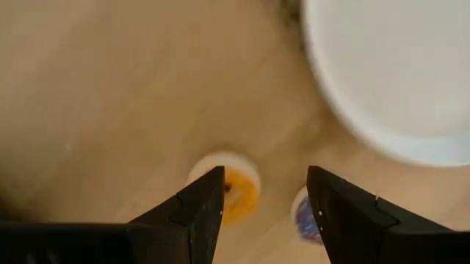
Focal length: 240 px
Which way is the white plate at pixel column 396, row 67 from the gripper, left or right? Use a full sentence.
The white plate at pixel column 396, row 67 is positioned to the gripper's right.
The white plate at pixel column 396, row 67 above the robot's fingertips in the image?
Yes.
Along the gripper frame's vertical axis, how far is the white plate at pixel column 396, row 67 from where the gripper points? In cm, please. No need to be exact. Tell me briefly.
It's 4 centimeters up.
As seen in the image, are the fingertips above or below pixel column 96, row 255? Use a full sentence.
The fingertips appear above pixel column 96, row 255 in the image.
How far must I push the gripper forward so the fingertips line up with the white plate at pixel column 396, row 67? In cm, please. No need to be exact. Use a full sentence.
The axial distance from the jaws to the white plate at pixel column 396, row 67 is 6 centimeters.
